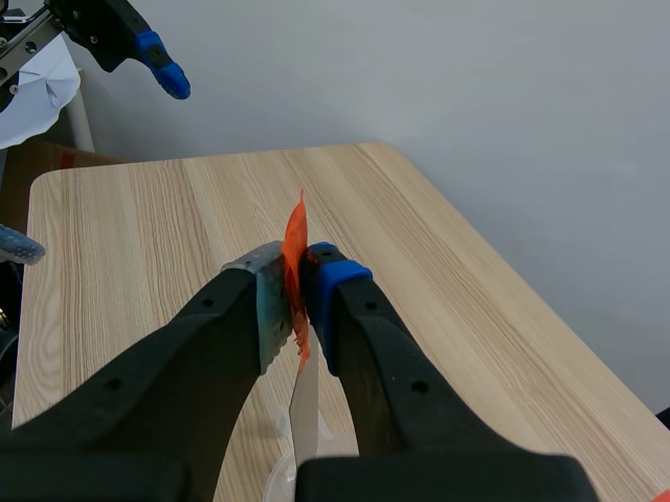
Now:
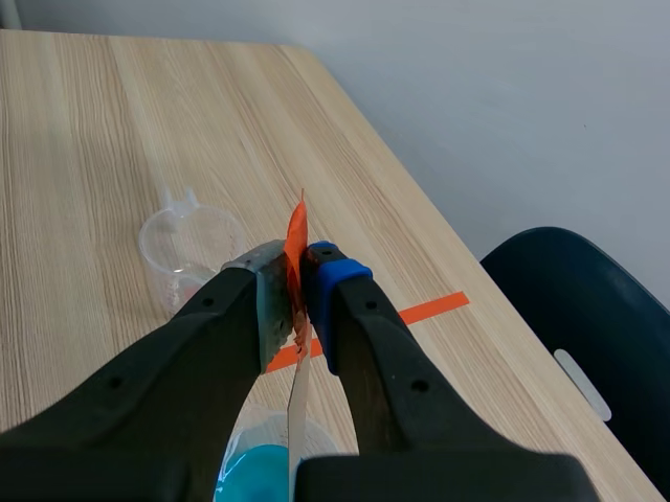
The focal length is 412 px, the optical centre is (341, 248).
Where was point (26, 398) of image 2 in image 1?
out of view
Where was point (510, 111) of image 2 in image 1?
[628, 194]
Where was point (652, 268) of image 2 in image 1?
out of view
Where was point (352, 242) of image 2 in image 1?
[499, 415]
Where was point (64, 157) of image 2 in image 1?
[142, 328]
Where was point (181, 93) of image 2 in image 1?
[264, 219]
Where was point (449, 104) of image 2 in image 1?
[552, 190]
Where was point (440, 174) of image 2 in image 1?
[539, 263]
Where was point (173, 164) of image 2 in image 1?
hidden
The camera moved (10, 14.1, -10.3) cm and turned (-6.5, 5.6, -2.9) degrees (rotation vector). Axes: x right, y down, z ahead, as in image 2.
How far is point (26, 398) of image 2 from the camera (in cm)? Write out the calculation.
In image 1: out of view, so can't triangulate
Estimated depth ≈ 34.0 cm
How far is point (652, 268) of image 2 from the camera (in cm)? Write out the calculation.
In image 1: out of view, so can't triangulate
Estimated depth ≈ 119.8 cm
